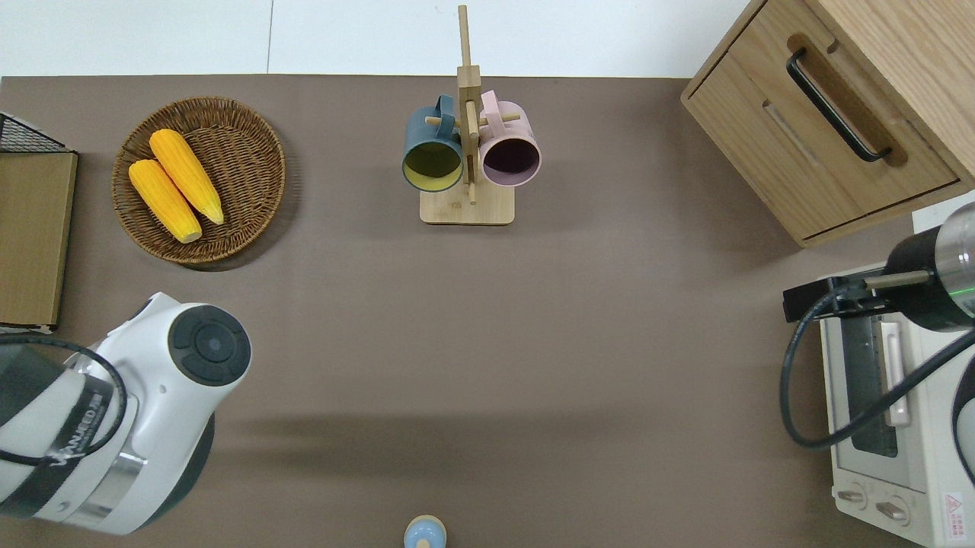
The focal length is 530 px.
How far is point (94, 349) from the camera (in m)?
0.474
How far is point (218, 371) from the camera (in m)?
0.415
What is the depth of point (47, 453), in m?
0.347
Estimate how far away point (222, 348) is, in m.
0.425
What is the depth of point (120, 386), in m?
0.427
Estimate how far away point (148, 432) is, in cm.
38.8
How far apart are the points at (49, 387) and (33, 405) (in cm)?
1.6
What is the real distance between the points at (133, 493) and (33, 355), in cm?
11.9
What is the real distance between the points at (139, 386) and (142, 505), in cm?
8.8
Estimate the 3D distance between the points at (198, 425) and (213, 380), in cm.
3.9
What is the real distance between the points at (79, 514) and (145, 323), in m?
0.139
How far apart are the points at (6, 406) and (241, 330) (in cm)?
15.4
